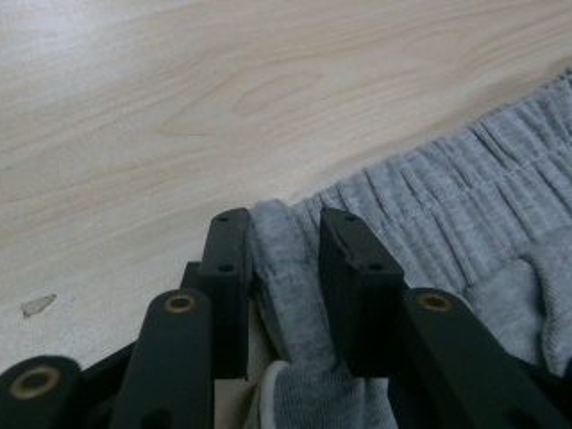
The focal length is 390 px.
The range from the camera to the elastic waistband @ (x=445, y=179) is 126mm.
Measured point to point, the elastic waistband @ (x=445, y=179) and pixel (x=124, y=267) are 102mm apart.
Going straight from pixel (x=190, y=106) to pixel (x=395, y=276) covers 93mm.
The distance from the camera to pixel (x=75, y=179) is 114mm.
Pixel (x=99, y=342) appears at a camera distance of 100mm.
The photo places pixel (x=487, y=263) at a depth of 112mm.
